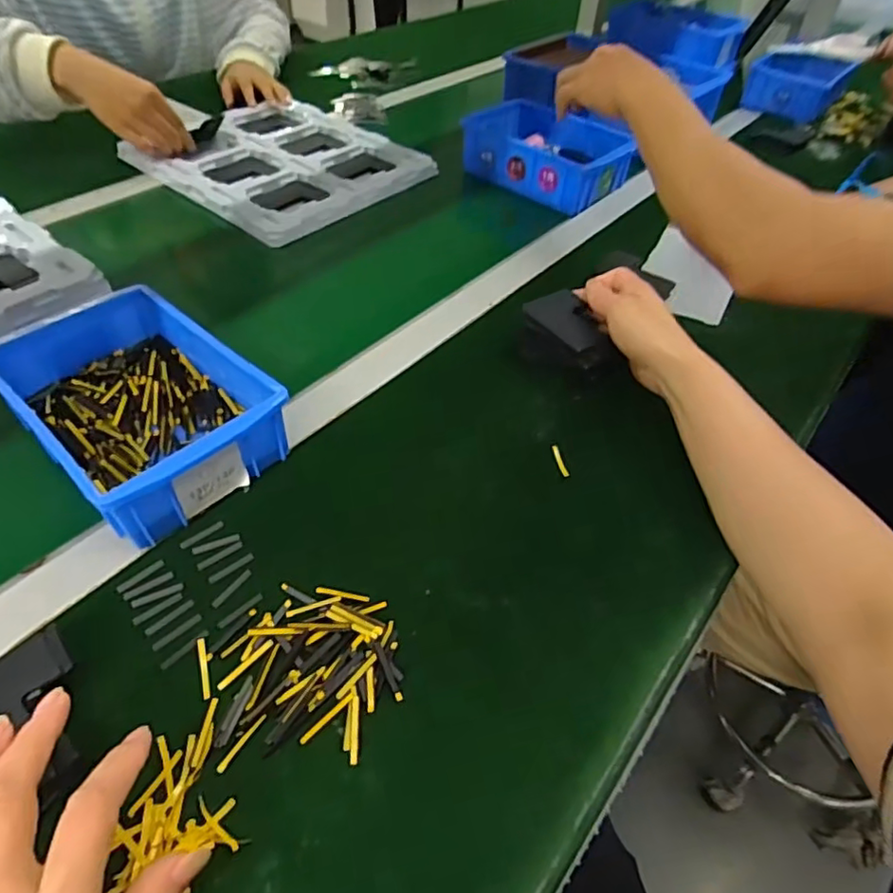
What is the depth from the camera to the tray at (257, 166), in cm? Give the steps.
Opposite edges: (118, 144), (436, 174)
True span parallel to the image plane: about 43.8 cm
Span in the image = sqrt((436 - 118)^2 + (174 - 144)^2) = 319 px
Focal length: about 590 px
Distance from the camera = focal length * true span / span in the image = 590 * 43.8 / 319 = 81.0 cm
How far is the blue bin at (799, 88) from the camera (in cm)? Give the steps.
Opposite edges: (746, 77), (840, 95)
True span parallel to the image plane: about 19.2 cm
Span in the image = sqrt((840 - 746)^2 + (95 - 77)^2) = 96 px
Distance from the camera = focal length * true span / span in the image = 590 * 19.2 / 96 = 118.0 cm
